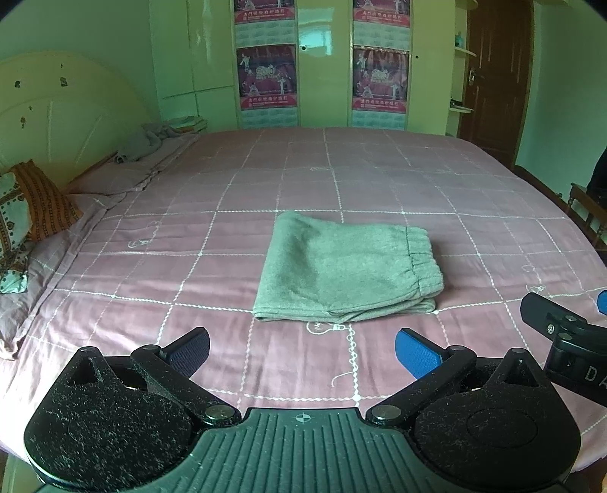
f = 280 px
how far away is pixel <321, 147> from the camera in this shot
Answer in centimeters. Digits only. 110.9
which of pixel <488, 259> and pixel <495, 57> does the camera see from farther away pixel <495, 57>
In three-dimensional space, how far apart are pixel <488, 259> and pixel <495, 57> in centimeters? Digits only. 277.1
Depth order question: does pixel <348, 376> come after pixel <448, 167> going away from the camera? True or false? false
